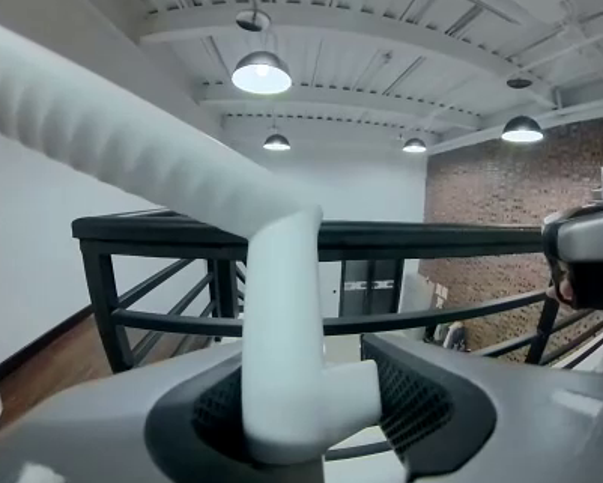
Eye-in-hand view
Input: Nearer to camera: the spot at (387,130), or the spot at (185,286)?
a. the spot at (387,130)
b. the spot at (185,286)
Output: b
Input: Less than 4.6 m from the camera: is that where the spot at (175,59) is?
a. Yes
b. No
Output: a
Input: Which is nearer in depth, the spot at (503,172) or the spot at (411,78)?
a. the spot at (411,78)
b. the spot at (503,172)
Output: a
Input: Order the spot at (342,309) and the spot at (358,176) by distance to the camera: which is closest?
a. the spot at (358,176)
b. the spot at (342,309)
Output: a
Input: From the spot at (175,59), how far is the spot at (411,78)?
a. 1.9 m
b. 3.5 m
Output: b
